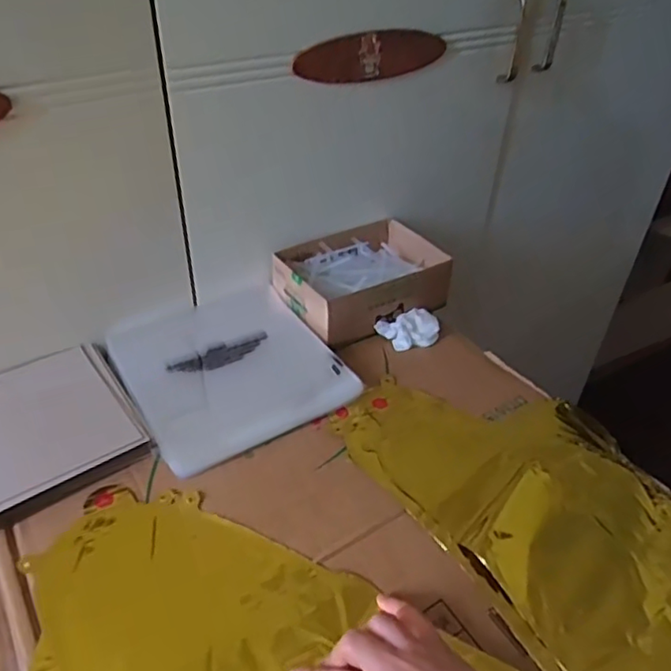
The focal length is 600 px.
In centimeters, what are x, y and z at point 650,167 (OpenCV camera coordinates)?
(56.8, -30.3, 108.9)

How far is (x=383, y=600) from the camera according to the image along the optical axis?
0.447 metres

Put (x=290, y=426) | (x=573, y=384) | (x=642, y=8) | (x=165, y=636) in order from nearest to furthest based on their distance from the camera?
(x=165, y=636)
(x=290, y=426)
(x=642, y=8)
(x=573, y=384)

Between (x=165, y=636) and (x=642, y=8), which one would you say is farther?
(x=642, y=8)

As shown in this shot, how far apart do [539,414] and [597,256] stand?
2.253 ft

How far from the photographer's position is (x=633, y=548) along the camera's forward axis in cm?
49.8

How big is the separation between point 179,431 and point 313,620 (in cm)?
21.9

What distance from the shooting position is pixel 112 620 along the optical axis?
43.1cm

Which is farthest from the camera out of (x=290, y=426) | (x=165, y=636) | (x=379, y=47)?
(x=379, y=47)

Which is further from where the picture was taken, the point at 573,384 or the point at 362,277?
the point at 573,384

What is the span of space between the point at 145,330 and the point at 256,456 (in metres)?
0.223

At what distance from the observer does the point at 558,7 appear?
74.2 centimetres

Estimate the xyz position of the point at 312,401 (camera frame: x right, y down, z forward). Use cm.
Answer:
(-2.3, 6.7, 60.9)

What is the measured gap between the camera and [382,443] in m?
0.577

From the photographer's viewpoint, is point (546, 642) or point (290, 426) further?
point (290, 426)

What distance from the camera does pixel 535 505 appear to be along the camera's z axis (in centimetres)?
51.9

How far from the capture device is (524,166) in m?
1.179

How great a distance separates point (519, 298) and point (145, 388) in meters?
0.954

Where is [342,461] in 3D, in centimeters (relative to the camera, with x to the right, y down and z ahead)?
(0.6, 11.7, 56.2)

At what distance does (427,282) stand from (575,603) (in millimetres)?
381

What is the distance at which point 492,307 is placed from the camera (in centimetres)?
137.7

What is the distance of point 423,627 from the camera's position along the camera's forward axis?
416mm

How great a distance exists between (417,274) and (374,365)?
123 millimetres
